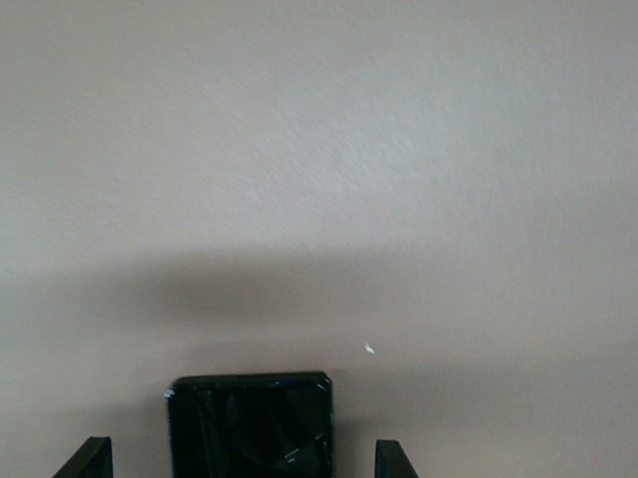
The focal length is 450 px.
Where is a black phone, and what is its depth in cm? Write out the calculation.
Location: (250, 434)
Edges: (173, 467), (334, 461)
Span in the image = sqrt((334 - 173)**2 + (467 - 461)**2) = 161 px
Physical span ~ 6.9 cm
Depth = focal length * physical span / span in the image = 450 * 6.9 / 161 = 19.3 cm
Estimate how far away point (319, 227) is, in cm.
18.9
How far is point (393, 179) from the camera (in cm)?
18.6
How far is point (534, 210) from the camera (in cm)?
18.7
